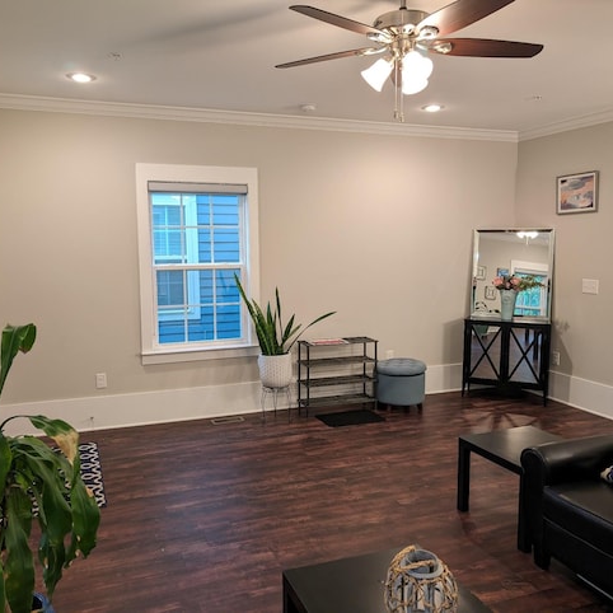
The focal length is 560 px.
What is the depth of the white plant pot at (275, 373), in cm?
472.3
